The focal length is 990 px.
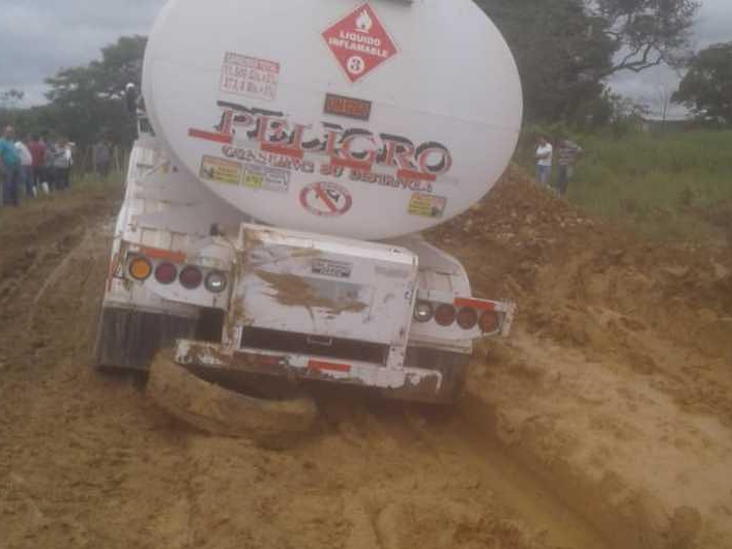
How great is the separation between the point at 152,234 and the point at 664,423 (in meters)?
3.19

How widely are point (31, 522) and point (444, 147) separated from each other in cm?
301

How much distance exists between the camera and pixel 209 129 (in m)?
5.41

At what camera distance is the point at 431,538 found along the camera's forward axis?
455 centimetres

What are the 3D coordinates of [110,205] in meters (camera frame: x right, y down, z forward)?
(-4.39, -1.18, 16.94)

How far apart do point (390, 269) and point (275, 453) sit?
1197 millimetres

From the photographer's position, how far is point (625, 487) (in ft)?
16.4

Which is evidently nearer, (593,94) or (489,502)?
(489,502)

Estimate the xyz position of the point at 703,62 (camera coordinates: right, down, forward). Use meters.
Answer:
(10.14, -6.36, 29.60)

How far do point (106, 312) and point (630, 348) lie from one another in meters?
3.89

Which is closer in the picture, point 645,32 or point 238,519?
point 238,519

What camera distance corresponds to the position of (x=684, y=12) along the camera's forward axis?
29309 millimetres

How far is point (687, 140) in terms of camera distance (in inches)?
777

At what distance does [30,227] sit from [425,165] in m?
9.20

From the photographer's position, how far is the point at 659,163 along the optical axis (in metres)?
17.0

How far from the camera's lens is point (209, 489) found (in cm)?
473

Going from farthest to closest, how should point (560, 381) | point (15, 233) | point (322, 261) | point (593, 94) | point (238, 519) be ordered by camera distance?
point (593, 94), point (15, 233), point (560, 381), point (322, 261), point (238, 519)

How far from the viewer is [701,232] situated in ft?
33.8

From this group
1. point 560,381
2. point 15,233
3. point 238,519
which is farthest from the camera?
point 15,233

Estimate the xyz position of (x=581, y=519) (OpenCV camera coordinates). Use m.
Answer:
(1.12, 1.28, 5.14)

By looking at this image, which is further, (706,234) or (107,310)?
(706,234)

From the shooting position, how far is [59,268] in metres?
10.2

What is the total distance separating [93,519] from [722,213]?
8.86 m
